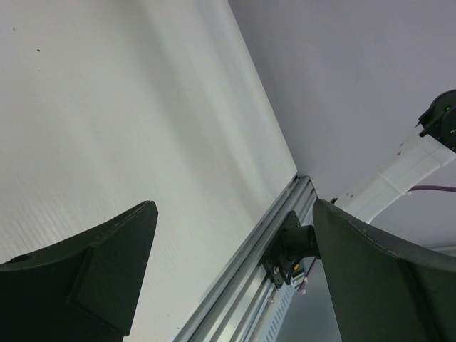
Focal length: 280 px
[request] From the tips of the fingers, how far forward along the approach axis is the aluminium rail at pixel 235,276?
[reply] 75 millimeters.
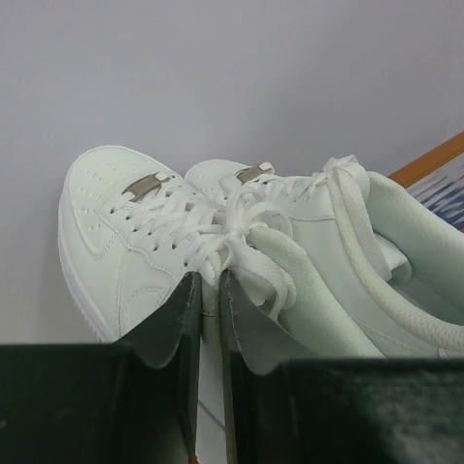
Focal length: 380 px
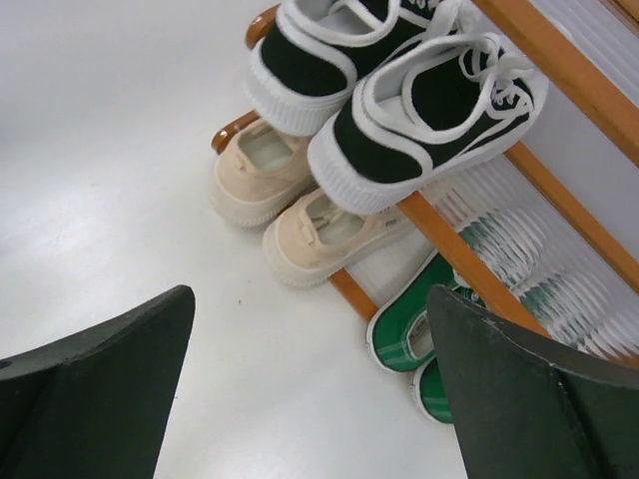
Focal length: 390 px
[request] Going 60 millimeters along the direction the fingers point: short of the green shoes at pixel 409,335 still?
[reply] Yes.
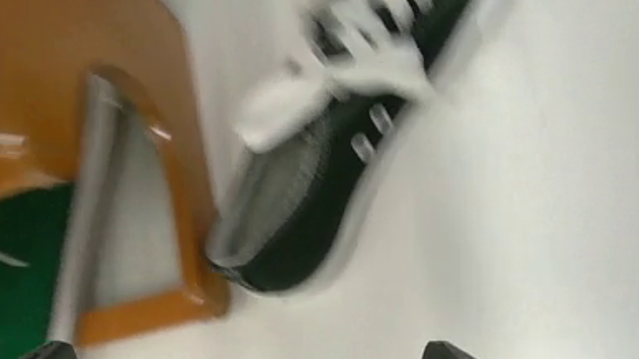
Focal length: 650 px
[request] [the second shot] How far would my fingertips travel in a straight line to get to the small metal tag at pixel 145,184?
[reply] 103 millimeters.
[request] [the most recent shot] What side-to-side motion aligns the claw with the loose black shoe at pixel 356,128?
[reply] 47 millimeters to the right.
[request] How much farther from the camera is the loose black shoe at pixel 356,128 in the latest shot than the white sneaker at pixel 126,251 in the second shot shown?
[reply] 96 millimeters.
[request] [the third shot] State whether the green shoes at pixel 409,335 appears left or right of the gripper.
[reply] Right.
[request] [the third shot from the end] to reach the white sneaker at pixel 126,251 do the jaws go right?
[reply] No.
